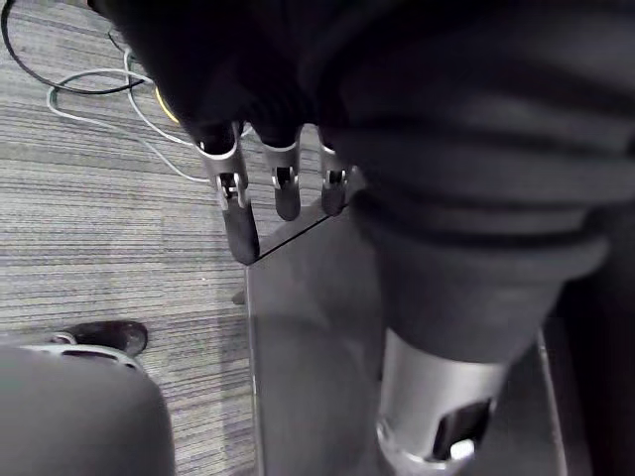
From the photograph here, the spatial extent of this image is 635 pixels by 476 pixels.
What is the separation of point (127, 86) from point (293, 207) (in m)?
0.581

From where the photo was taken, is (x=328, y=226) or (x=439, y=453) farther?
(x=328, y=226)

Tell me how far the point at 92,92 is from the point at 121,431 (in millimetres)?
625

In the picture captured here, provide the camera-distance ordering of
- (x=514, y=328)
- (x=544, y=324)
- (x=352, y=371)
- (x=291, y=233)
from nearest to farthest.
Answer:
1. (x=514, y=328)
2. (x=544, y=324)
3. (x=352, y=371)
4. (x=291, y=233)

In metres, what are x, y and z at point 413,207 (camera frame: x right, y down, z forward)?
(0.018, -0.008, 0.061)

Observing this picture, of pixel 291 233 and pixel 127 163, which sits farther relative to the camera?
pixel 127 163

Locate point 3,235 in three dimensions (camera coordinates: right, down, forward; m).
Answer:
(-0.497, -0.020, 0.458)

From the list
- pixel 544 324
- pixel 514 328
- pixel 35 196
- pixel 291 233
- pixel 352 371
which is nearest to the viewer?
pixel 514 328

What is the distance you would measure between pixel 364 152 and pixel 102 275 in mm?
592

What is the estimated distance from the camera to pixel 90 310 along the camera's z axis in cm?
49.7

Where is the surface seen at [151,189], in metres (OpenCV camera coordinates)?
(-0.321, -0.108, 0.555)

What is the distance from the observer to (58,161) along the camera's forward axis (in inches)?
19.74

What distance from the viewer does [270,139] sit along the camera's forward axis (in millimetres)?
123

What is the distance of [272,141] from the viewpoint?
0.125m

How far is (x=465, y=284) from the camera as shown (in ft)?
0.193

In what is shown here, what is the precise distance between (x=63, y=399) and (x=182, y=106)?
0.428 feet

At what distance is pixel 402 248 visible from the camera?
64 millimetres

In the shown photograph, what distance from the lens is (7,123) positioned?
0.478 m

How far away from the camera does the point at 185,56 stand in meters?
0.072

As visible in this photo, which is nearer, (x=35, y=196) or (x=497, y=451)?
(x=497, y=451)

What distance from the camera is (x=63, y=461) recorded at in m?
0.106

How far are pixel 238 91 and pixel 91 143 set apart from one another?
1.978 ft

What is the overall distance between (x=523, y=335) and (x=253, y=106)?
0.091 m
